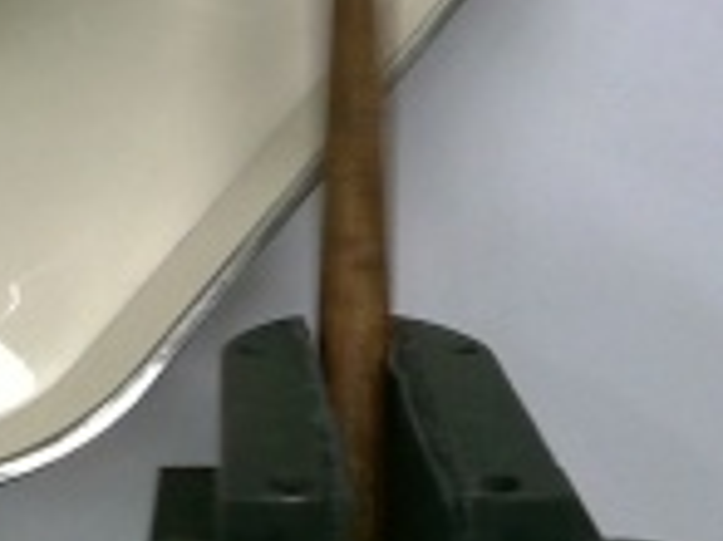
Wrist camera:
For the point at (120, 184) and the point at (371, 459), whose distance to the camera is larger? point at (120, 184)
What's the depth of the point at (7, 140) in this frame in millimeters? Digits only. 123
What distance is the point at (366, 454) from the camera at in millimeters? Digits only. 93
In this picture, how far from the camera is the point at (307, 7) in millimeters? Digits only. 141
